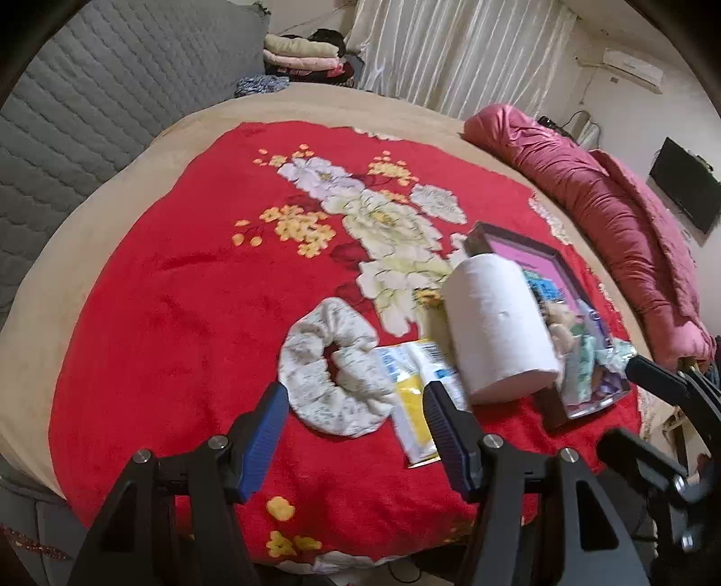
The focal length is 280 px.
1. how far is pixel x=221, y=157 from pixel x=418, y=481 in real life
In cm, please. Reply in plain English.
The distance is about 54.6 centimeters.
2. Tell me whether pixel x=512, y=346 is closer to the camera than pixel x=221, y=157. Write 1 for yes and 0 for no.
1
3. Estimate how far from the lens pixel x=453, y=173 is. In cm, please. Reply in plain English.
Roughly 56.3 centimeters from the viewpoint.
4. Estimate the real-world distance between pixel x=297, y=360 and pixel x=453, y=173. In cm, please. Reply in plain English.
The distance is about 58.2 centimeters.
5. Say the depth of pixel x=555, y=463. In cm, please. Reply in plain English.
6.2 centimeters from the camera.
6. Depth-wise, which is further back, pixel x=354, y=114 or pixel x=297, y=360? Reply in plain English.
I think pixel x=354, y=114.
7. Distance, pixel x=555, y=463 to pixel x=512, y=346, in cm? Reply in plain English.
It comes to 14.0 centimeters.
